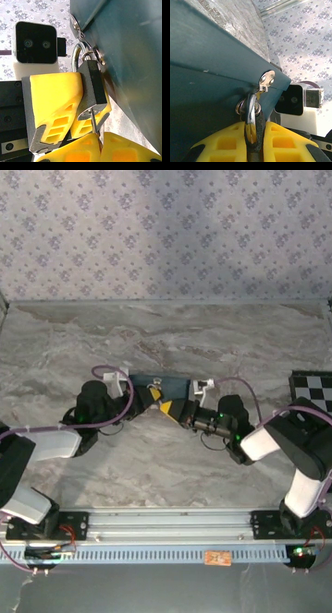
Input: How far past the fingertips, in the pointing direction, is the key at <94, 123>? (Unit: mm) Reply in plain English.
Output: 11 millimeters.
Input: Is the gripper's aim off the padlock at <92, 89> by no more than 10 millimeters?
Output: no
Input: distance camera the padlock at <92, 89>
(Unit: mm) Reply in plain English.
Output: Its depth is about 88 millimeters.
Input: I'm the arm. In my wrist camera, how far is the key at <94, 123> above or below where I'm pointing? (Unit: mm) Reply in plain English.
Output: Estimate: 4 millimeters up.
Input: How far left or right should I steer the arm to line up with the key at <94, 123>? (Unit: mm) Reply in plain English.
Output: For the key at <94, 123>: 4 millimeters left.
